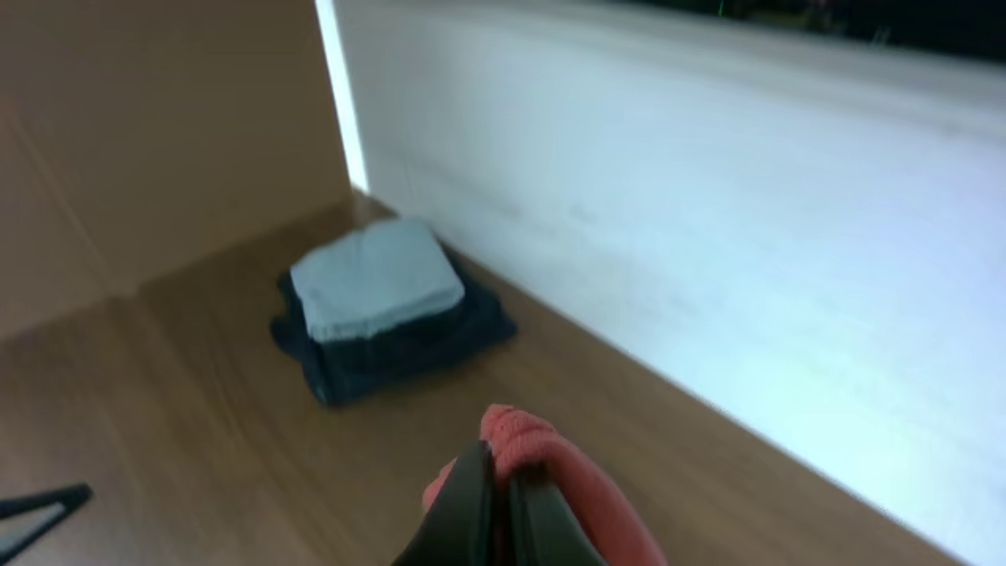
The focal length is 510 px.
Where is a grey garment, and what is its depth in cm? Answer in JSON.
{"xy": [374, 280], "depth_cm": 67.7}
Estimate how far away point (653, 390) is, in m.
0.63
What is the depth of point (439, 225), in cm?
87.3
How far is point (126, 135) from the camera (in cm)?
70.1
